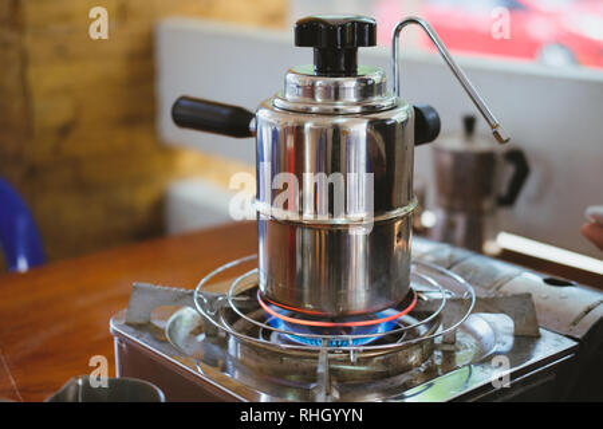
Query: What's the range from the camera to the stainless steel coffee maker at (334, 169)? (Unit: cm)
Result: Estimated at 74.4 cm.
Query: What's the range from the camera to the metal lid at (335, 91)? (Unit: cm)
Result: Estimated at 75.1 cm.
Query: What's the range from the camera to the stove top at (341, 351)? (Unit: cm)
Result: Estimated at 76.4 cm.
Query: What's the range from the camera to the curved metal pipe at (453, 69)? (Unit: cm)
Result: Estimated at 78.7 cm.
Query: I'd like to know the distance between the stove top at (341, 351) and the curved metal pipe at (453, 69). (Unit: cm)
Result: Around 20.6 cm, point to point.
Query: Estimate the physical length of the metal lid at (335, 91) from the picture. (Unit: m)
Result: Roughly 0.075 m.
